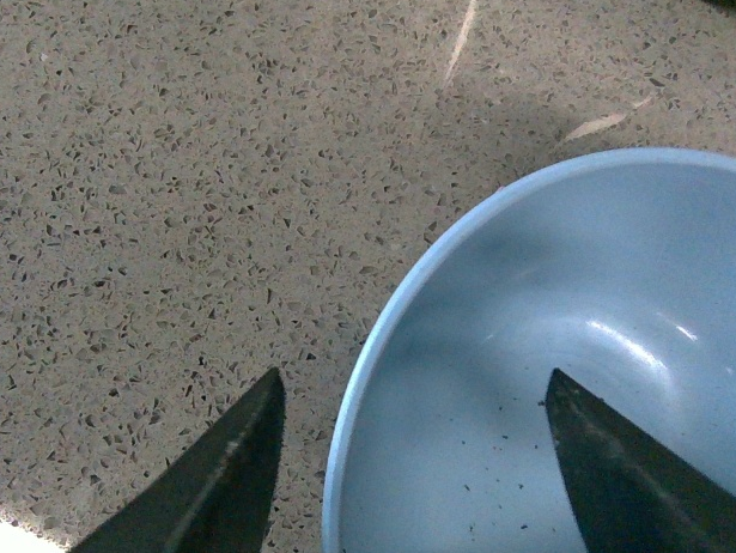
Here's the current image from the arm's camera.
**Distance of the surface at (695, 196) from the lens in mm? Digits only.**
98

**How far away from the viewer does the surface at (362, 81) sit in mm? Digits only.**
150

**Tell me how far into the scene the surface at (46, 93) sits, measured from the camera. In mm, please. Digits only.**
137

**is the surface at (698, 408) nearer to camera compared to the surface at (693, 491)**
No

